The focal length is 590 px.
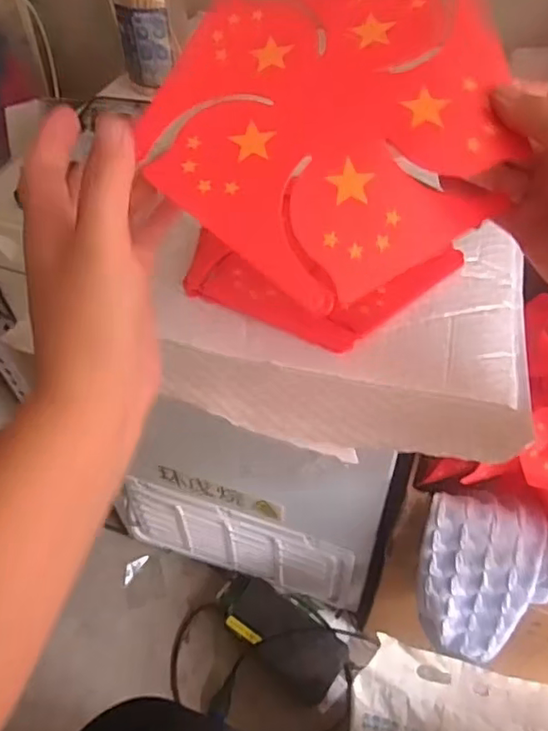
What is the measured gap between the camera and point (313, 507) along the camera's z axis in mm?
660

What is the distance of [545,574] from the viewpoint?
1.625 feet

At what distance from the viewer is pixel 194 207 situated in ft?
0.886

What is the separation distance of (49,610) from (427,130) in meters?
0.275

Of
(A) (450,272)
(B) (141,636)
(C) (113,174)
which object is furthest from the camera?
(B) (141,636)

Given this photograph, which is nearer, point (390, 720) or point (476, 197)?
point (476, 197)

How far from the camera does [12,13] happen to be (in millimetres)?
723

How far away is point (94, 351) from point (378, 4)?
0.217 meters

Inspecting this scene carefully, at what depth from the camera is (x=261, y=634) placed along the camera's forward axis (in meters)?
0.811

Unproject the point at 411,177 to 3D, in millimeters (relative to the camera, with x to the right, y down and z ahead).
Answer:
(64, -86, 262)

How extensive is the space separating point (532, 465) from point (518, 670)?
44.3 centimetres

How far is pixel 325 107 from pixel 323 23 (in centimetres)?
4.9

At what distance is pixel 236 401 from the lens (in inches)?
13.52

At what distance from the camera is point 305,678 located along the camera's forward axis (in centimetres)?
79.4

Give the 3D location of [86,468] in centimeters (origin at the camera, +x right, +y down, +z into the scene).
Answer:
(-7.7, 4.2, 25.2)

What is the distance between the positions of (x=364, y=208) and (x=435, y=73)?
7.4cm

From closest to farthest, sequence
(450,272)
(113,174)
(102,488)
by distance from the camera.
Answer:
(113,174), (102,488), (450,272)

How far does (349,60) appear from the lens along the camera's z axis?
27.7cm

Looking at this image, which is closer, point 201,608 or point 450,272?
point 450,272

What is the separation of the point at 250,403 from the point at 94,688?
68.5cm

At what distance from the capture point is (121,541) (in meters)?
0.965

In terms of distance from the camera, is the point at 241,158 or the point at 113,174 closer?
the point at 113,174

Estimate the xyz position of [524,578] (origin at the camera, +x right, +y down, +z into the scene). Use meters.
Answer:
(0.220, 0.186, 0.507)
